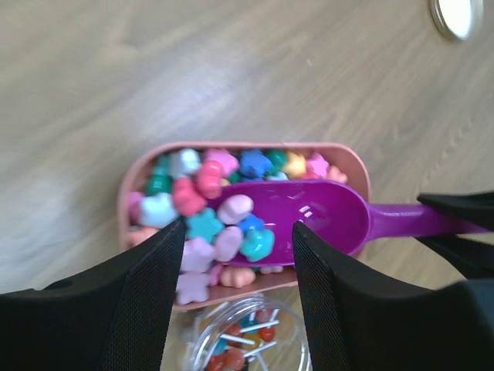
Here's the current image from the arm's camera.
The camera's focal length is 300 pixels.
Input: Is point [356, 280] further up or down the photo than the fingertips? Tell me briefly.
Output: In the photo, point [356, 280] appears further down.
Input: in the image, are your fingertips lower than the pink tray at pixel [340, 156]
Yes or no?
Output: Yes.
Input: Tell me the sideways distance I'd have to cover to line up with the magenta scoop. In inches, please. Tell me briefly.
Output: Estimate: 2.5 inches right.
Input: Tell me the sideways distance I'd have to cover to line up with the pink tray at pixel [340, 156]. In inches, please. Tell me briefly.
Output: Estimate: 3.2 inches right.
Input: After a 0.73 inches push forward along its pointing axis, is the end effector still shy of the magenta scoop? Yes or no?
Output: Yes.
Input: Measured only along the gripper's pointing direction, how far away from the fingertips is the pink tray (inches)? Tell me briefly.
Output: About 3.9 inches along the axis.
